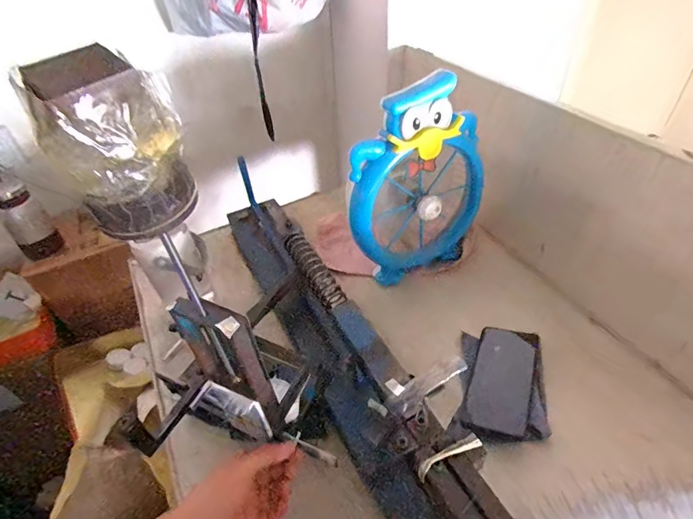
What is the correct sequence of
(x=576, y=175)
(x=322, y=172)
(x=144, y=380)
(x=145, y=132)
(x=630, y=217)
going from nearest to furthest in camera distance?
(x=145, y=132) < (x=630, y=217) < (x=576, y=175) < (x=144, y=380) < (x=322, y=172)

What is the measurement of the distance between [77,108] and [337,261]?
0.598 metres

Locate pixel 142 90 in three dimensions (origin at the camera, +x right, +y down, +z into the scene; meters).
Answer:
(-0.096, -0.080, 0.198)

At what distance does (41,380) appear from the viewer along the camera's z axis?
98.4cm

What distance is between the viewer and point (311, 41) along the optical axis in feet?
3.413

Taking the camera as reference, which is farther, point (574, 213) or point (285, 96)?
point (285, 96)

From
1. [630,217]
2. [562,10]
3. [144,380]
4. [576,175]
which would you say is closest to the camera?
[630,217]

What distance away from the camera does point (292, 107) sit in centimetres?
116.7

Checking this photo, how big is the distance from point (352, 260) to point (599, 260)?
1.295 feet

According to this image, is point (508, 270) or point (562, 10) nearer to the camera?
point (508, 270)

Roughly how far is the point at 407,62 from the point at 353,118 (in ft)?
1.351

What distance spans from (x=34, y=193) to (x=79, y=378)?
0.442 metres

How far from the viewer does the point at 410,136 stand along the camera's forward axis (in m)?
0.563

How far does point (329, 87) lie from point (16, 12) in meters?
0.686

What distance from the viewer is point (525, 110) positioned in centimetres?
63.5

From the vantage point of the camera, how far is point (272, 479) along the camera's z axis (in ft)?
1.377

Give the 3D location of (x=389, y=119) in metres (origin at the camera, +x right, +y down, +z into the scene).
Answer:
(0.057, -0.187, 0.557)

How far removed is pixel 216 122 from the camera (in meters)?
1.210

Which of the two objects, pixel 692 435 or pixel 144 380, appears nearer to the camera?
pixel 692 435

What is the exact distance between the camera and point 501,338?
58.9 cm

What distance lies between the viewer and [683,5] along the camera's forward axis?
170.0 centimetres

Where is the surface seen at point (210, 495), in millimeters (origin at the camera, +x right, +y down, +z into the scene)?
(-126, 219, 391)

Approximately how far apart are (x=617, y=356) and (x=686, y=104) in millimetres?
1952
